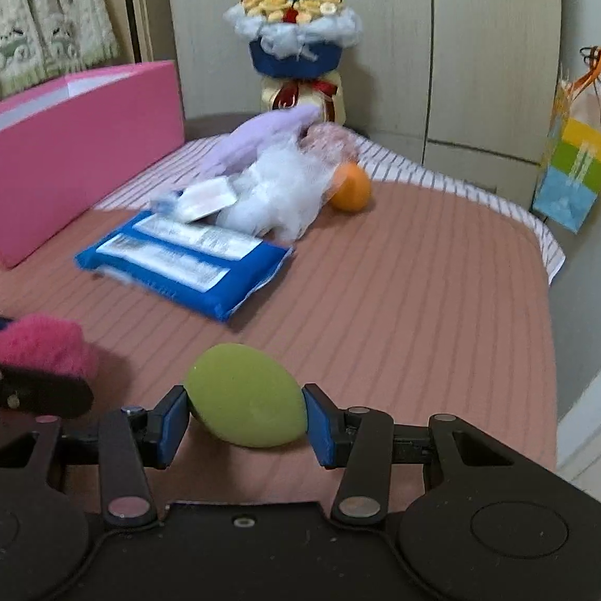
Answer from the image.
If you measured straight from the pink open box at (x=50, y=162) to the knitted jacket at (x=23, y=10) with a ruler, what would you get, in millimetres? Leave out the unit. 965
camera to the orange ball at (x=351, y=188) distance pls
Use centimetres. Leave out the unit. 28.6
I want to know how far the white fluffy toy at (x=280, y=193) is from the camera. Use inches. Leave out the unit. 10.2
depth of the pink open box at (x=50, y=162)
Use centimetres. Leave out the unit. 28.9
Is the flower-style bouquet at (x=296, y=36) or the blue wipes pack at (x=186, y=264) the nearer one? blue wipes pack
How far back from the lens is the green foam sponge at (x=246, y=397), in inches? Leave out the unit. 5.3
